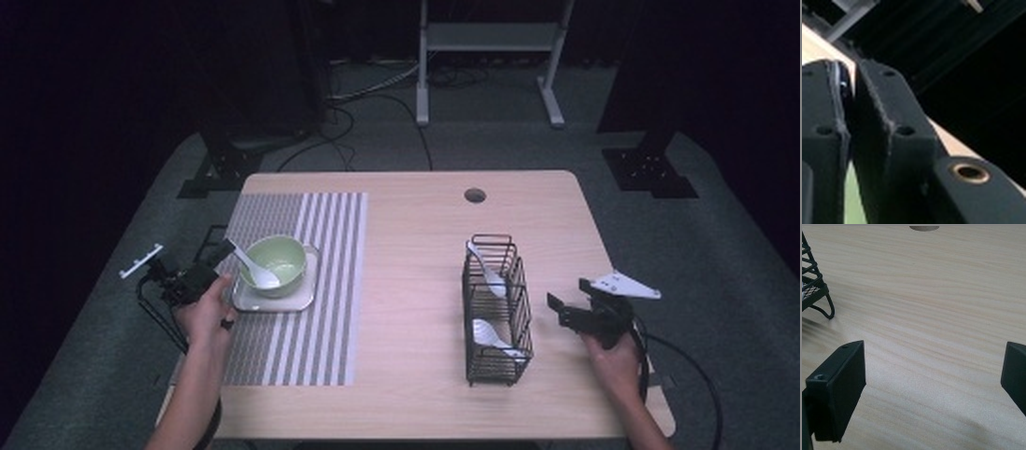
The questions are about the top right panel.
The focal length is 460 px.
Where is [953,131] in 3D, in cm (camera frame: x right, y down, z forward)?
(14.0, 7.5, 189.5)

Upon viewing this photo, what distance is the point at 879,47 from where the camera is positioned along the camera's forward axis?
2708 mm

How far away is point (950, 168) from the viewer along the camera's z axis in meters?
0.076

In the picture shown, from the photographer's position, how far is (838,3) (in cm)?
217.7

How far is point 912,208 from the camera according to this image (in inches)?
3.25

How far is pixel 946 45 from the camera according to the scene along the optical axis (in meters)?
2.787

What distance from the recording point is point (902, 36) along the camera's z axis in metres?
2.689

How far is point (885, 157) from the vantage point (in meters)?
0.079

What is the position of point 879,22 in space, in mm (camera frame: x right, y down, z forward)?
(-198, -506, 2593)

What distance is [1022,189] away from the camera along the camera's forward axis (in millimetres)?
1785

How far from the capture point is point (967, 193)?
2.73 inches

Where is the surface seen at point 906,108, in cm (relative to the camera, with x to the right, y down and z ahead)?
(-0.2, -0.1, 8.8)
